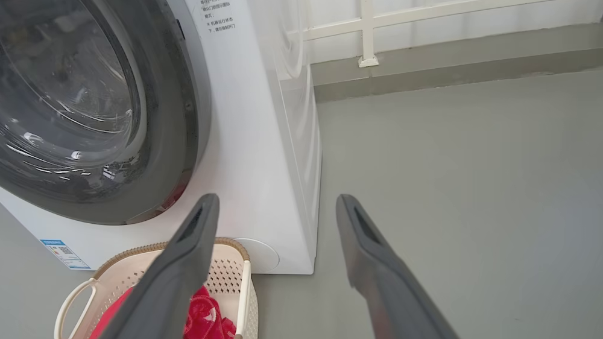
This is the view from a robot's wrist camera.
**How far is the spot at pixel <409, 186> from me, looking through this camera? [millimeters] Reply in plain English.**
The spot at pixel <409, 186> sits about 664 mm away.

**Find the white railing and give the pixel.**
<456, 6>

